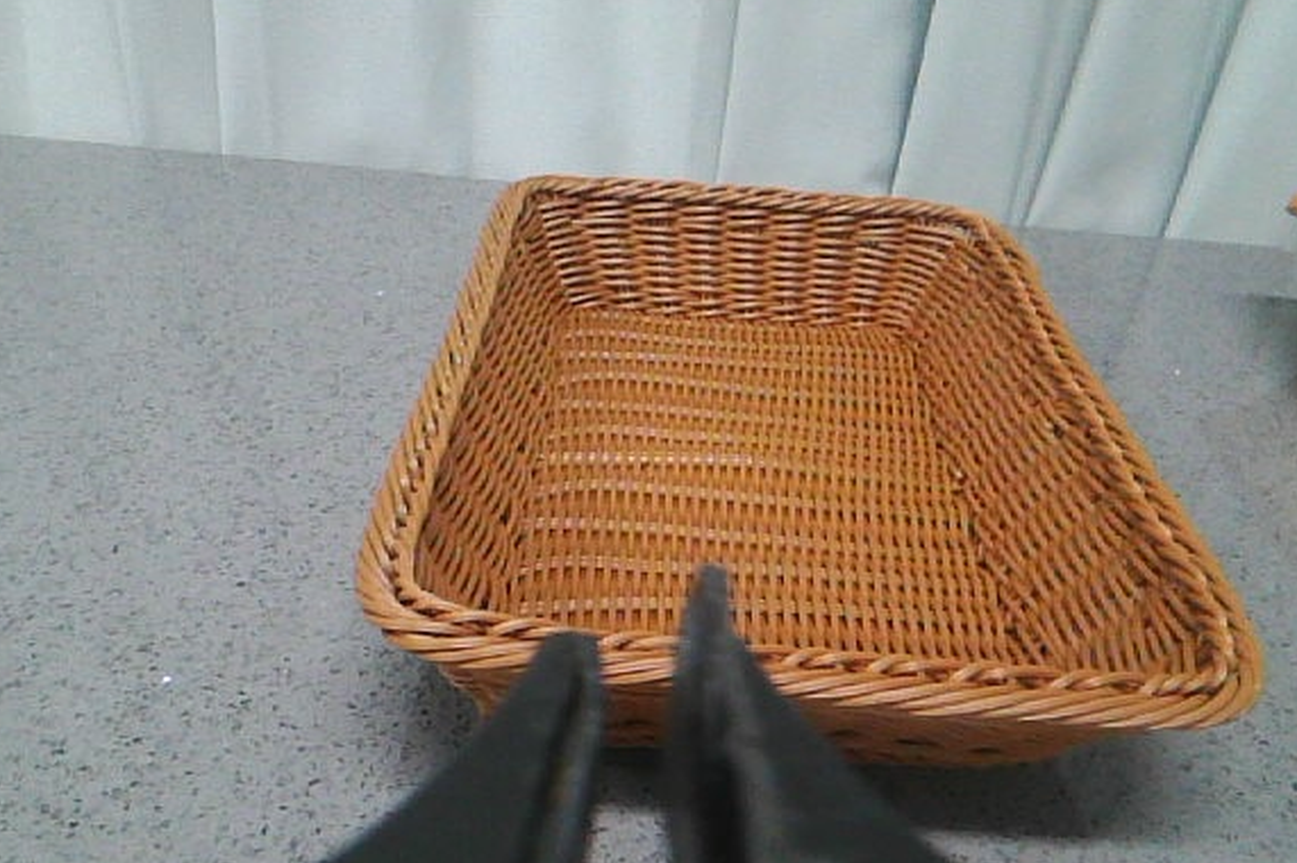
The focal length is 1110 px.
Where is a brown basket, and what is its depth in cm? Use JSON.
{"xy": [832, 396], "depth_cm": 50.1}
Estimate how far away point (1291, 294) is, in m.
0.683
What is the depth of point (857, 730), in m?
0.299
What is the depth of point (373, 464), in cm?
44.4
